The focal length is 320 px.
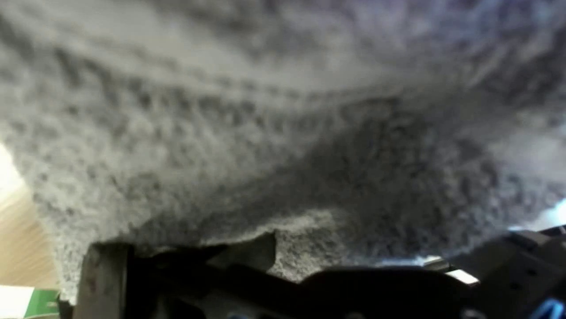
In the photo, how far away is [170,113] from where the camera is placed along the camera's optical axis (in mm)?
92

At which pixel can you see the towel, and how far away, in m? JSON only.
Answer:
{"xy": [177, 151], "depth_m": 0.093}

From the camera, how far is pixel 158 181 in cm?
10.0

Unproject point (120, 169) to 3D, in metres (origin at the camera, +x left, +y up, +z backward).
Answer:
(0.048, -0.003, -0.096)

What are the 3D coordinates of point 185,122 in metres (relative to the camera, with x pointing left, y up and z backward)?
(0.028, 0.011, -0.092)

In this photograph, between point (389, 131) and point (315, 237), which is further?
point (315, 237)

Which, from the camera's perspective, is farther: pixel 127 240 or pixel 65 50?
pixel 127 240

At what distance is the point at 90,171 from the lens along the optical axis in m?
0.096

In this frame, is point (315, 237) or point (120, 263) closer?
point (120, 263)

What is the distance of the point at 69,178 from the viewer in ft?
0.318

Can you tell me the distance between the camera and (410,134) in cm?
10.7

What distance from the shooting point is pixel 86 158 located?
9.4 cm

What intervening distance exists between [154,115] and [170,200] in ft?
0.096

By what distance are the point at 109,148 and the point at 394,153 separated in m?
0.089

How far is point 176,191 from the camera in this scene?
103 mm

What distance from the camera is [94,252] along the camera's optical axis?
0.100 metres

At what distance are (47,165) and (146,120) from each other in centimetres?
3.3

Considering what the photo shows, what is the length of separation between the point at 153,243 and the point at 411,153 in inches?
3.60
